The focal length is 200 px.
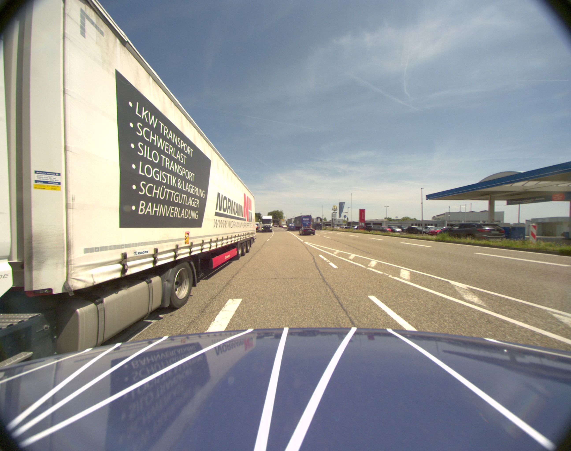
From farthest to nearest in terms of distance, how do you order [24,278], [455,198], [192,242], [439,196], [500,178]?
[455,198] → [439,196] → [500,178] → [192,242] → [24,278]

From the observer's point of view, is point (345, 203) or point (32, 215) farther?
point (345, 203)

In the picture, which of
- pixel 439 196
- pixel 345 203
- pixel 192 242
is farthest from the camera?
pixel 345 203

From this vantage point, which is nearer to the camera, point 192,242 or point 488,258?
point 192,242

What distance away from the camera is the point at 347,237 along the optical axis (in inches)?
845

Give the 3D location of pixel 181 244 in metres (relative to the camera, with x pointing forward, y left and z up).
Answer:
(3.85, 2.01, -0.32)

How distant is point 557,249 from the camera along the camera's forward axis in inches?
329

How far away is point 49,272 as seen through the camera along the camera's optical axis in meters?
1.79

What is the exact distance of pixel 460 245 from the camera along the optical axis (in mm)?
12492

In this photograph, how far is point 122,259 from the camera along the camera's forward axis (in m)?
2.46

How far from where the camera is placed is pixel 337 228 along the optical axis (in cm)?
4631

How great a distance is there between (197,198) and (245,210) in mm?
6206

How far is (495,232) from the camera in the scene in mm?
13626

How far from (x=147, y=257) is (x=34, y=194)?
55.5 inches

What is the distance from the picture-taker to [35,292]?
68.0 inches

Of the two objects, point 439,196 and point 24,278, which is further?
point 439,196

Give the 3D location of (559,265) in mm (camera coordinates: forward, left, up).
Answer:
(6815, -9277, -1263)

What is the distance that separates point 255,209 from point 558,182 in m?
25.7

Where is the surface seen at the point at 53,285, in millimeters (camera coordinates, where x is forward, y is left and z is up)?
(1790, 2081, -518)

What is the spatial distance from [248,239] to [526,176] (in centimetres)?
2142

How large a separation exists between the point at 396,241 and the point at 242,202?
1327cm

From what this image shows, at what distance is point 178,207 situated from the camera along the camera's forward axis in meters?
3.65

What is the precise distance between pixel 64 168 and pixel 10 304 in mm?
1166
